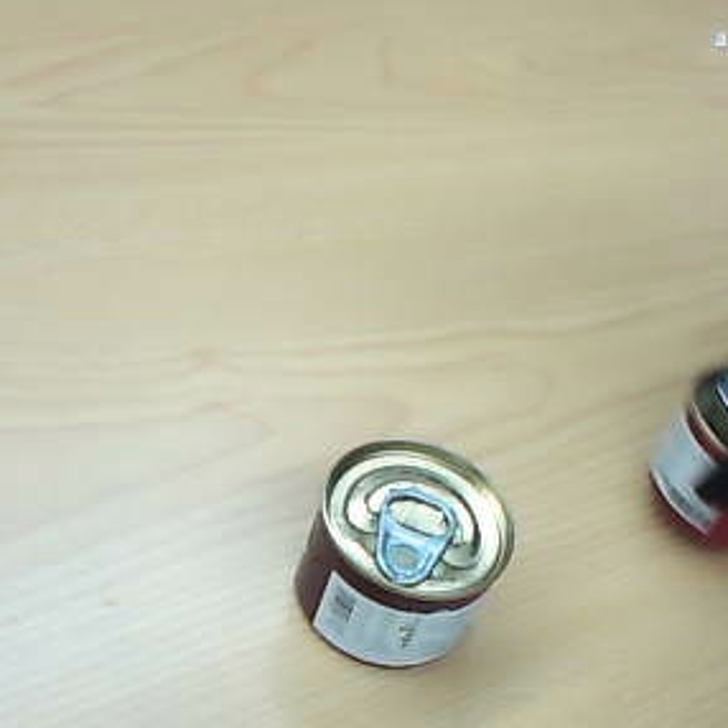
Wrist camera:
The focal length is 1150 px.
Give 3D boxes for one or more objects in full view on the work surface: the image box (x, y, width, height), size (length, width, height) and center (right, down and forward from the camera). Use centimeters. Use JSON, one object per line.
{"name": "small tin can", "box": [295, 440, 219, 227], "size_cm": [5.1, 5.0, 4.2], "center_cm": [0.9, 5.7, 32.4]}

